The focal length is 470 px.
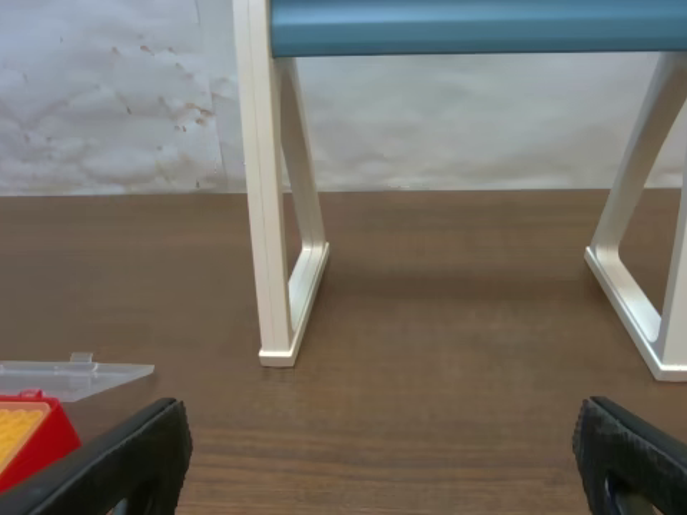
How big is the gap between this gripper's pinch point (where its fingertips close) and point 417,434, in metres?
0.210

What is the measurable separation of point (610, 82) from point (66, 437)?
622 mm

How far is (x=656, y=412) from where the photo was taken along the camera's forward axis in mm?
286

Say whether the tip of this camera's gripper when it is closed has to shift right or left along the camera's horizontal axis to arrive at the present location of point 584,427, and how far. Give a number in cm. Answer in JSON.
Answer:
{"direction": "right", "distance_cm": 3.8}

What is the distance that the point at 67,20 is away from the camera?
1.873 ft

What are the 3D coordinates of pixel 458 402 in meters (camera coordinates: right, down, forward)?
(0.077, 0.097, 0.308)

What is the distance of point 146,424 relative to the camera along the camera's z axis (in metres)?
0.089

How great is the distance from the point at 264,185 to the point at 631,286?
0.310m

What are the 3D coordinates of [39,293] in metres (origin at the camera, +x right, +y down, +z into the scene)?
(-0.285, 0.034, 0.462)

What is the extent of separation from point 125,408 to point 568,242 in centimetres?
42.7

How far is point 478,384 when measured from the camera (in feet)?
1.053

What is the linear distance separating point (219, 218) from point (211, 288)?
0.152 m

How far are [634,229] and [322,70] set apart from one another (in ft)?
1.315

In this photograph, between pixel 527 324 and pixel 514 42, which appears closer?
pixel 514 42

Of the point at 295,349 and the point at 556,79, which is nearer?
the point at 295,349

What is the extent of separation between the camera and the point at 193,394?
0.335 m

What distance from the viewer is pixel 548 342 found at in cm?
35.0

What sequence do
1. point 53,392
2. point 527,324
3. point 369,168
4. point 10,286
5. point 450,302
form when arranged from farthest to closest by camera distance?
1. point 369,168
2. point 10,286
3. point 450,302
4. point 527,324
5. point 53,392

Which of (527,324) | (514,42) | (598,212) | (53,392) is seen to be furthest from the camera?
(598,212)

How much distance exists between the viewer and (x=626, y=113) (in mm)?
548

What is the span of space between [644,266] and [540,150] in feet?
0.704

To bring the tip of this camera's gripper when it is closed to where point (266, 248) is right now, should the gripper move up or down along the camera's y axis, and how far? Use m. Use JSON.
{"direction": "up", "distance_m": 0.037}

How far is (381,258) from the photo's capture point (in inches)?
18.70

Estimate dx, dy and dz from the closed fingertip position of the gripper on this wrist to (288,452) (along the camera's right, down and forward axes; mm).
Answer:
(-41, 88, 188)

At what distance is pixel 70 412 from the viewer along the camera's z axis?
0.329m

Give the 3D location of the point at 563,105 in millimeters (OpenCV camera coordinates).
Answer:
(269, -187, 552)

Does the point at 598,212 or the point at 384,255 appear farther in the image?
the point at 598,212
